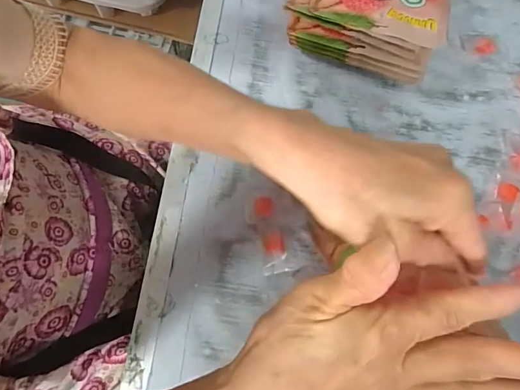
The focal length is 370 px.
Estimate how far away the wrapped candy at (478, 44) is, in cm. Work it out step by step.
Endpoints: (461, 45), (496, 45)
Real span: about 4.4 cm
Apparent span = 496 - 461 = 35 px
Depth = focal length * real span / apparent span = 370 * 4.4 / 35 = 46.5 cm
